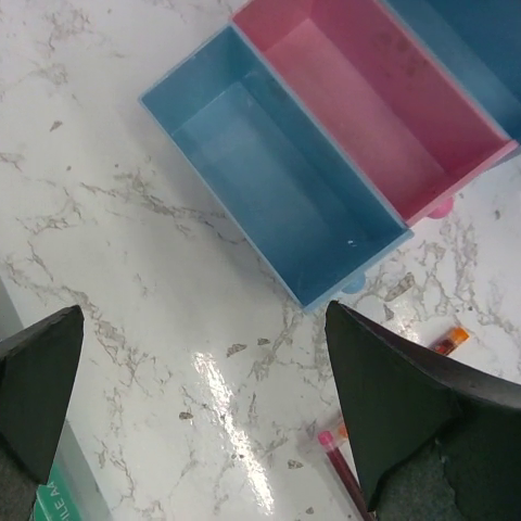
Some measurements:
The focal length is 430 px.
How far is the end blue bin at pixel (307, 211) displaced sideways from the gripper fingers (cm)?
right: 7.7 cm

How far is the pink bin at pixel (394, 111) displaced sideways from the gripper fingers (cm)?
right: 14.0 cm

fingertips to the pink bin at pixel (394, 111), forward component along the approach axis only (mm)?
around 203 mm

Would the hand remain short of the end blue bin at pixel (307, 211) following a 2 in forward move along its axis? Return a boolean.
true

